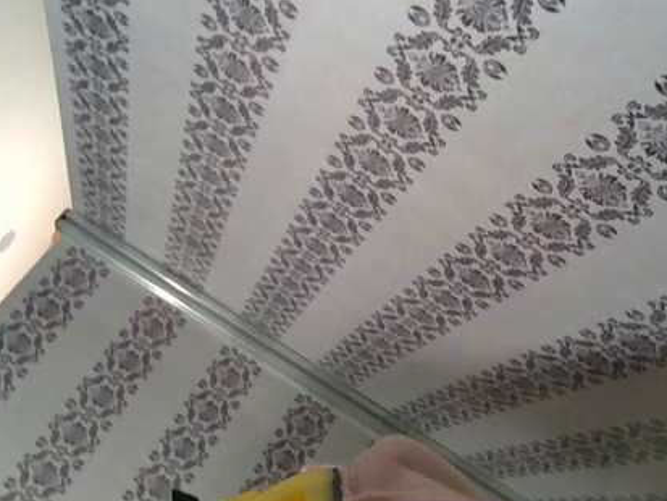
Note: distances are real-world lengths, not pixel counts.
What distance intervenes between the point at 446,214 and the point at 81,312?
613mm

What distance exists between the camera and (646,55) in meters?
0.330

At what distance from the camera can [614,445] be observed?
0.692 meters

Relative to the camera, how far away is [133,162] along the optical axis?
29.03 inches

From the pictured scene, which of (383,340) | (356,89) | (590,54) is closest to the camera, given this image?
(590,54)

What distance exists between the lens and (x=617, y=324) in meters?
0.521

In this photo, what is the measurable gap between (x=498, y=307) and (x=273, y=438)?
473 mm

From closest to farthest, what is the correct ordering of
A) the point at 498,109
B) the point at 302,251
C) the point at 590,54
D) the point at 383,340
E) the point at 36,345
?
the point at 590,54
the point at 498,109
the point at 302,251
the point at 383,340
the point at 36,345

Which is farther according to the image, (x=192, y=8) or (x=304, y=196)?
(x=304, y=196)

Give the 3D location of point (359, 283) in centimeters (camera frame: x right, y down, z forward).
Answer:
(2.8, 3.6, 69.2)

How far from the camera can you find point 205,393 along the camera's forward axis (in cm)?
92.6

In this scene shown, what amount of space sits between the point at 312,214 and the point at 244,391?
0.415 metres

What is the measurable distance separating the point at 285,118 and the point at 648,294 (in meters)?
0.318

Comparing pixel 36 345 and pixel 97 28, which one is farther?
pixel 36 345

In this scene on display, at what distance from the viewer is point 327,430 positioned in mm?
958

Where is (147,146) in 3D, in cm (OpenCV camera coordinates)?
(-19.9, -11.2, 68.8)

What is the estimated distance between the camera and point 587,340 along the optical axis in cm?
56.3

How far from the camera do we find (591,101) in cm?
36.8

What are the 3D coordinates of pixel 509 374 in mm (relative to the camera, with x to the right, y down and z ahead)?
(192, 135, 687)

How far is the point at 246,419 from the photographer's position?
0.930 metres

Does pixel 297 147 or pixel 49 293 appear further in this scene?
pixel 49 293

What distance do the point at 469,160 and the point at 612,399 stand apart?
323 mm

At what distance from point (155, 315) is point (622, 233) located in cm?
69.7
